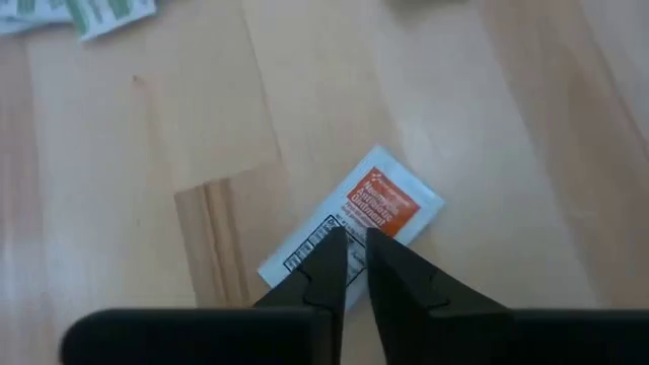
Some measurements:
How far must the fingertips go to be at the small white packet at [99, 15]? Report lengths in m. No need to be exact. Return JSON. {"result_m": 0.14}
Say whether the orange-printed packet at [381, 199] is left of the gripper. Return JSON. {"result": false}
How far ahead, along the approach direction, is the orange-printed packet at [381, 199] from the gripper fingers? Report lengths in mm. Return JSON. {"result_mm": 16}
